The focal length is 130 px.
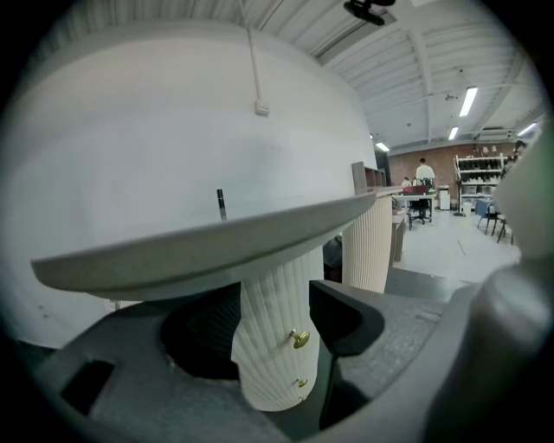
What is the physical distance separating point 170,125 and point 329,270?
1.326 m

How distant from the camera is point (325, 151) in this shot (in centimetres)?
97.8

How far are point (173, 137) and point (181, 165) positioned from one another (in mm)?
148

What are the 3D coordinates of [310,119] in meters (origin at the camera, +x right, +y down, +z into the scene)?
(0.266, -0.807, 0.883)

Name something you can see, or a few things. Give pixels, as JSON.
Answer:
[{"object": "ribbed drawer pedestal", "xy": [272, 347]}]

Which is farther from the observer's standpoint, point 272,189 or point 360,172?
point 360,172

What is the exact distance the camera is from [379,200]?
1.718 feet

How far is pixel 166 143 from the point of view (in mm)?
423

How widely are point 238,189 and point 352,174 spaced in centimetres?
122.5

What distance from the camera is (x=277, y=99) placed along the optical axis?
0.714 metres

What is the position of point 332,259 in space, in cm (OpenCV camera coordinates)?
(40.9, 28.8, 89.7)

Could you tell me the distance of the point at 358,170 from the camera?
3.874 feet

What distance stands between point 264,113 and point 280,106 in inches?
6.81

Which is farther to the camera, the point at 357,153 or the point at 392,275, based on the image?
the point at 357,153

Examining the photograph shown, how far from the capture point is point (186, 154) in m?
0.478

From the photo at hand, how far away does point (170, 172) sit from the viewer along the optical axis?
447 millimetres

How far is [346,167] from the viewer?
117.1cm

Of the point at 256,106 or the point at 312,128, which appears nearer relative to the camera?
the point at 256,106
